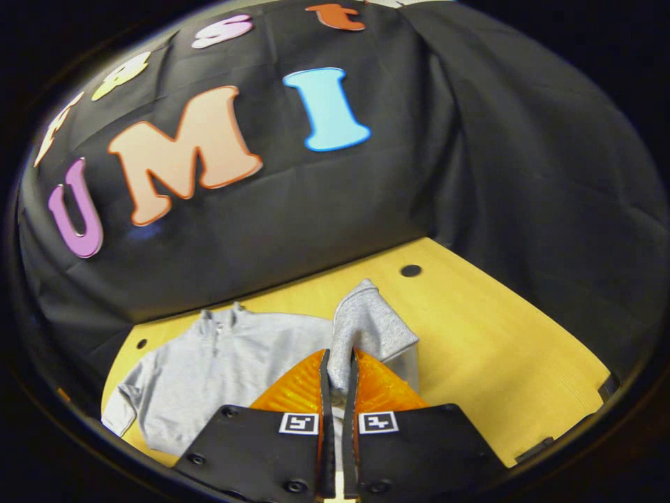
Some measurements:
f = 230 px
Please report the distance between the lens and pixel <195, 124>. I need it in millimetres. Return JSON. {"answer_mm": 407}
What is the distance between the camera and pixel <527, 302>, in millimetres? Return JSON. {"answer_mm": 308}
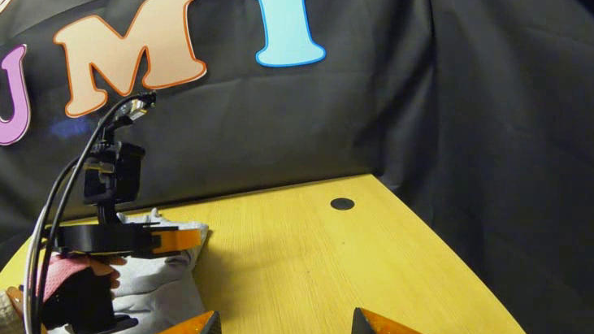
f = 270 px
Please report the distance between the lens and pixel <214, 142>. I need it in millimetres. Return JSON. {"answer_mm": 594}
What is the distance between the camera and pixel <78, 110>, in millimetres? Return JSON. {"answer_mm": 461}
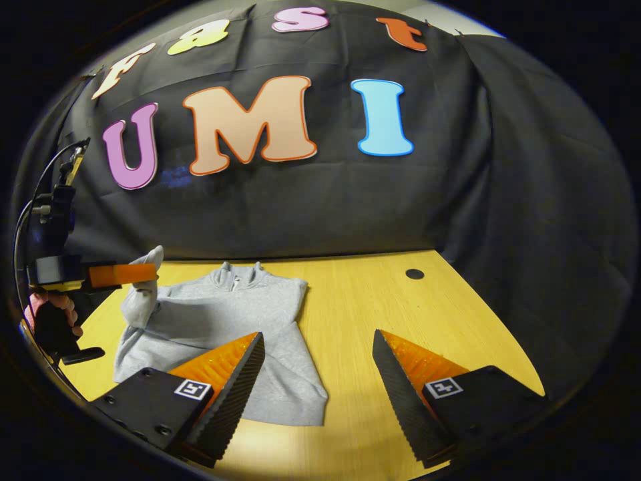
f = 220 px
Please report the distance between the lens and pixel <490, 300>. I need it in millimetres. Return JSON. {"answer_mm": 722}
What is the distance between the camera and pixel <250, 262>, in millimetres? Return JSON. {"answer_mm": 640}
